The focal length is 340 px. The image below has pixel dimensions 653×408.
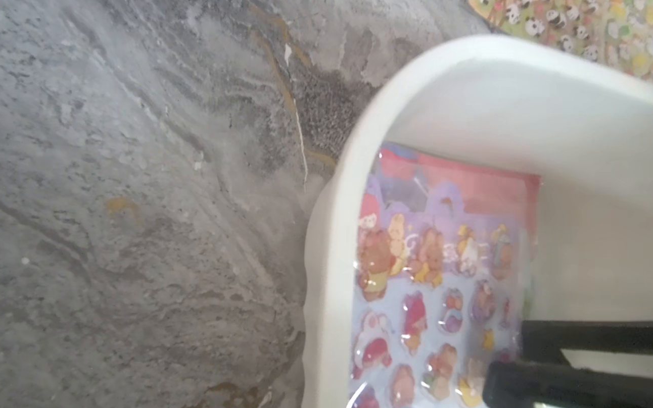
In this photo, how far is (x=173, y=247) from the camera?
113 millimetres

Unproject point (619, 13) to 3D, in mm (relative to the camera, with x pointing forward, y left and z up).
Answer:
(216, -176, 105)

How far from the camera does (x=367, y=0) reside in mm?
153

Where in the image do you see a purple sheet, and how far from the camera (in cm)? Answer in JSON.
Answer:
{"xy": [429, 329], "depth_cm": 12.7}

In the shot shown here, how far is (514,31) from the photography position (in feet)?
0.597

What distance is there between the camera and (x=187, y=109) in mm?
121

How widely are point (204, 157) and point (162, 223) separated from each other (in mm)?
25

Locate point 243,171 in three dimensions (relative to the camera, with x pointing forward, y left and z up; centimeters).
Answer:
(12.5, 3.0, 1.0)

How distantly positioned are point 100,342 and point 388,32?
6.08 inches

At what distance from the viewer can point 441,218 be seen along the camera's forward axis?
13.6 centimetres

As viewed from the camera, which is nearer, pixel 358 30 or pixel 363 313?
pixel 363 313

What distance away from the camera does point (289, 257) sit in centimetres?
12.6

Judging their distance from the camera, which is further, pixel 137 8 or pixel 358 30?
pixel 358 30

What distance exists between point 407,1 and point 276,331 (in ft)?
0.471

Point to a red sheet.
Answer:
(496,187)

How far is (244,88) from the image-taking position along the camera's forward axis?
0.129 m

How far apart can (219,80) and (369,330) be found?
9.9 cm

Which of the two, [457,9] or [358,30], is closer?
[358,30]

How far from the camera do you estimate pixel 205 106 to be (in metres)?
0.124
